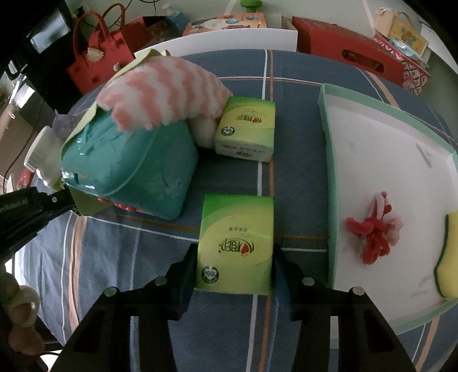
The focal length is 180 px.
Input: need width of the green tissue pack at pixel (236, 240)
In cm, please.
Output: 4.5cm
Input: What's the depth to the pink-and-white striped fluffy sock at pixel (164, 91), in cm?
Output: 6.6cm
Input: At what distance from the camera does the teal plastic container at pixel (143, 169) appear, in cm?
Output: 8.0cm
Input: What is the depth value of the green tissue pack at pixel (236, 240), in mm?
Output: 104mm
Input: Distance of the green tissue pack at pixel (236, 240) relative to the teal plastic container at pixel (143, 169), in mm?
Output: 66mm
